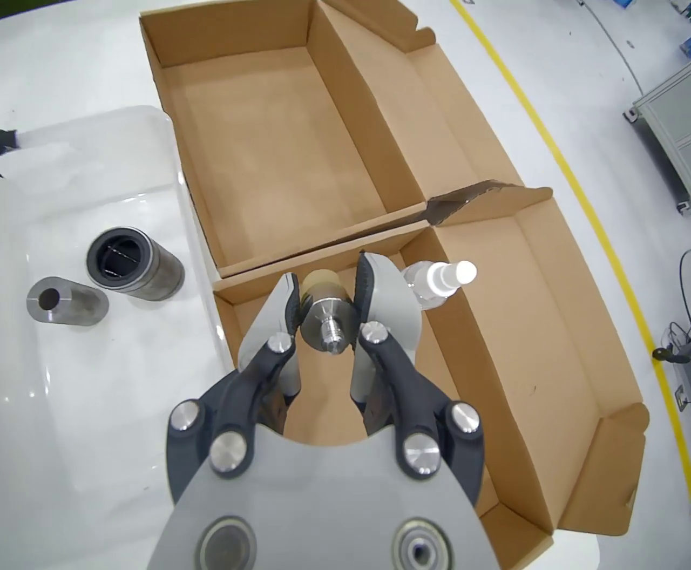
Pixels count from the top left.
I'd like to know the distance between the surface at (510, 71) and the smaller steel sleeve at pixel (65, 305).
A string stretched from the surface at (510, 71) to the smaller steel sleeve at pixel (65, 305) would measure 2312 millimeters.
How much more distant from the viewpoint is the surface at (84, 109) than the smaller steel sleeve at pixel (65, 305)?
From the viewpoint, the surface at (84, 109) is farther than the smaller steel sleeve at pixel (65, 305) by approximately 92 millimeters.
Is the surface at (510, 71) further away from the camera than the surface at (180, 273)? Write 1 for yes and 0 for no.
1
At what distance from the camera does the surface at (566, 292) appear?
Along the camera's viewing axis, the surface at (566, 292) is 352 millimeters out.
